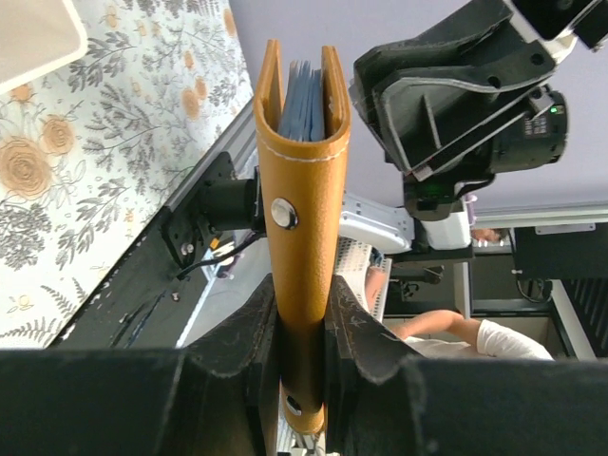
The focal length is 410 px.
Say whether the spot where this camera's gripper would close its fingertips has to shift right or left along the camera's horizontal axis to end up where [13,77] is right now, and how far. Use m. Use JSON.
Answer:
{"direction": "left", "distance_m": 0.151}

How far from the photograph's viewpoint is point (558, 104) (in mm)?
301

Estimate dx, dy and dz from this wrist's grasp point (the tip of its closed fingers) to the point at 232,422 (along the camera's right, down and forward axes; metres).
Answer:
(-0.009, 0.004, -0.097)

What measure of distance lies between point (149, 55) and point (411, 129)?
330 mm

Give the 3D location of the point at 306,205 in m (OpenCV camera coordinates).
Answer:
(0.000, -0.004, 0.081)

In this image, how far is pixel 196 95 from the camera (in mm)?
528

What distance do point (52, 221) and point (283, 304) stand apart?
27.2 cm

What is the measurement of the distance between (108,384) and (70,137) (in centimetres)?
34.9

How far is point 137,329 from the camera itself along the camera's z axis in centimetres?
38.2

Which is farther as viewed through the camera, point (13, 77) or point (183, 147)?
point (183, 147)

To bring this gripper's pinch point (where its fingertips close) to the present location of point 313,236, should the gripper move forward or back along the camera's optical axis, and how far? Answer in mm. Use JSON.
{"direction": "back", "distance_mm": 63}

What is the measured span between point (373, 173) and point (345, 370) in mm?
785

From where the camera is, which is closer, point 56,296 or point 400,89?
point 400,89

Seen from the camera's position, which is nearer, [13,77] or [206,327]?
[13,77]

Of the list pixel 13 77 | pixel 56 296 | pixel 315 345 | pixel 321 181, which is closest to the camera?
pixel 321 181

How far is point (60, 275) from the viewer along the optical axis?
0.30 metres

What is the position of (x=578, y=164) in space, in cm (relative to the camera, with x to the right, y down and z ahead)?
(49.7, -11.5, 72.8)

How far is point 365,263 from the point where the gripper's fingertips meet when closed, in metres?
0.72

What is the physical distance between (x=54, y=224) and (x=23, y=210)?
1.05 inches

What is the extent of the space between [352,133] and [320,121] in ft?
2.37

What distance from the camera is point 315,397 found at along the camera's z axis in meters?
0.12

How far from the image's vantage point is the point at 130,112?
15.66 inches

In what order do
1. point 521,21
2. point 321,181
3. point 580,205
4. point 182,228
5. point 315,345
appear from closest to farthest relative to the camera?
point 321,181 → point 315,345 → point 521,21 → point 182,228 → point 580,205

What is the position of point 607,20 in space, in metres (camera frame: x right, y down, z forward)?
(0.172, -0.118, 0.227)

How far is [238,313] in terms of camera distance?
0.10 m

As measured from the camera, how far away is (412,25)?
2.155 feet

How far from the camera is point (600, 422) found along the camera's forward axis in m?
0.03
